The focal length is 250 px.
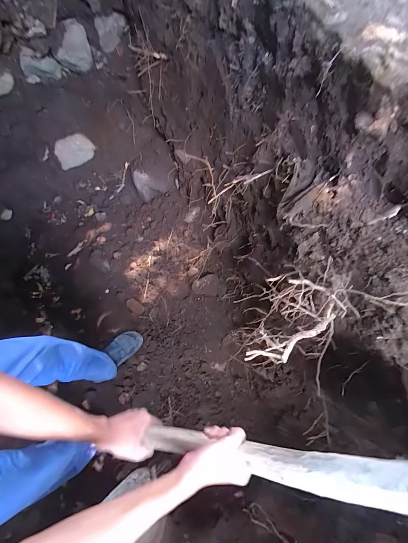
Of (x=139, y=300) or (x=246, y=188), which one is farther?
(x=139, y=300)

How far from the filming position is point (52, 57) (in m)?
0.980

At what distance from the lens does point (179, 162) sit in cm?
113.3

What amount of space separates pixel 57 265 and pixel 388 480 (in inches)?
55.11

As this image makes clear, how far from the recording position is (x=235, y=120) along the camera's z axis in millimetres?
879

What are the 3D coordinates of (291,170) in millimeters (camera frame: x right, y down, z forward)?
(238, -275, 683)

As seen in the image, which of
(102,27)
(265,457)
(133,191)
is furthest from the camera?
(133,191)

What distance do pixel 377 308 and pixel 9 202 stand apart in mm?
1565

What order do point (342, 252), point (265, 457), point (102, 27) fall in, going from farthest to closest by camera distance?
point (102, 27) > point (342, 252) > point (265, 457)

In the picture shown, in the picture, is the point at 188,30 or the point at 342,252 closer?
the point at 342,252

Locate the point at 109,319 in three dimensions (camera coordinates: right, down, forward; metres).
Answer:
(-0.440, 0.223, 1.172)

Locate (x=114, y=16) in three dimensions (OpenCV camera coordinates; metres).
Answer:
(-0.334, -0.946, 0.937)

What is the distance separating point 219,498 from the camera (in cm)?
80.1

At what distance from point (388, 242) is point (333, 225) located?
4.67 inches

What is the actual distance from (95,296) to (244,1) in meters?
1.205

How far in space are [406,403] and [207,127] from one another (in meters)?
1.054

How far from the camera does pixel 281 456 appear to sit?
36.7cm

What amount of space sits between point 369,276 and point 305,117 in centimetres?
43.8

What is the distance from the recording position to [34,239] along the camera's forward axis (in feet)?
4.418

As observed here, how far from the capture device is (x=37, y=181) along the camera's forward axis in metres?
1.270

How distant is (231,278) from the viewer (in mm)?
952

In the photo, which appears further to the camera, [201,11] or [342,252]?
[201,11]

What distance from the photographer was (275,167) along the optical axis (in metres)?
0.727
